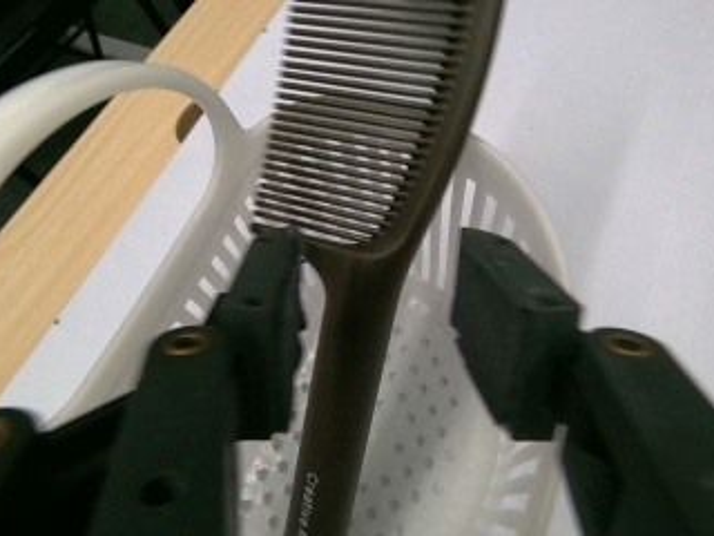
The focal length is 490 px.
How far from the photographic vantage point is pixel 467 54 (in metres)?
0.09

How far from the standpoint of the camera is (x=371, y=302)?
0.10 metres

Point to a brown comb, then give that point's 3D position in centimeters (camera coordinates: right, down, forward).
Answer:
(375, 144), at (0.4, -2.5, 9.8)

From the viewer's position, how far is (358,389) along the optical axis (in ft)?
0.33

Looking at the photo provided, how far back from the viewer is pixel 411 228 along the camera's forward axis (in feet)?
0.32

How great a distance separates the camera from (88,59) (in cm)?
134.6

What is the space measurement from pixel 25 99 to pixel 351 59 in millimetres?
57

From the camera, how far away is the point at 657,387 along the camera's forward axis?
6.5 cm

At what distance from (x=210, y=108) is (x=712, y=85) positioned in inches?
9.25

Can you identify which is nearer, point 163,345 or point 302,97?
point 163,345

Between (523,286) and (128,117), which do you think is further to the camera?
(128,117)

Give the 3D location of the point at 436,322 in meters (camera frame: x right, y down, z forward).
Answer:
(0.030, 0.021, 0.188)

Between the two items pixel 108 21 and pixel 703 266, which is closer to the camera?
pixel 703 266

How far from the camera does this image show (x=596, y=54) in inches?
9.61

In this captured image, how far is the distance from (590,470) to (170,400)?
5.9 cm

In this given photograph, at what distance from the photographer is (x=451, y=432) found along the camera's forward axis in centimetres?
17.1

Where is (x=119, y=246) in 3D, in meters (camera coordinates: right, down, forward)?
(-0.118, -0.010, 0.237)

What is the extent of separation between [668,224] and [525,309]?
159 mm

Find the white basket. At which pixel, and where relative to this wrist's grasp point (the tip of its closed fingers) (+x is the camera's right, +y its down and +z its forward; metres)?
(496, 202), offset (0.024, -0.017, -0.001)
